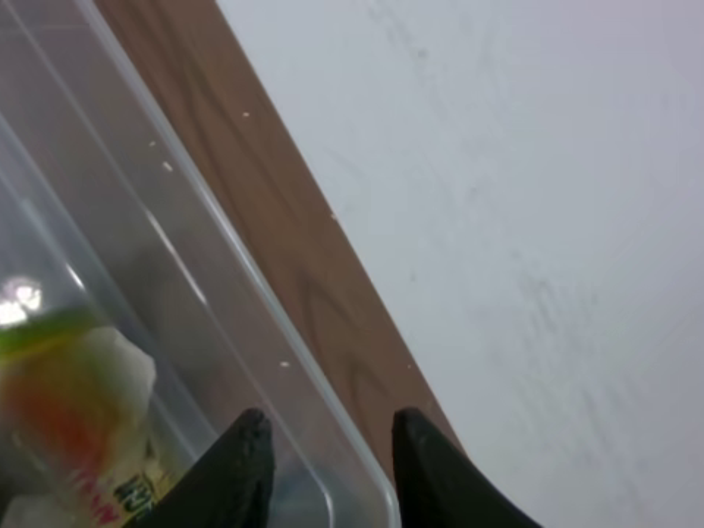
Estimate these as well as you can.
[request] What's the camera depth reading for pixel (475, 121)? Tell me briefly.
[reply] The distance from the camera to pixel (475, 121) is 40.6 centimetres.
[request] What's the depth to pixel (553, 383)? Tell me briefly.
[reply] From where the picture was taken, pixel (553, 383) is about 47.0 centimetres away.
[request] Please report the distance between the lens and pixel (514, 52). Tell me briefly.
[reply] From the viewpoint of this photo, pixel (514, 52) is 37.9 centimetres away.
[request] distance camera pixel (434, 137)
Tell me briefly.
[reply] The estimated depth of pixel (434, 137) from the camera is 42.3 centimetres.
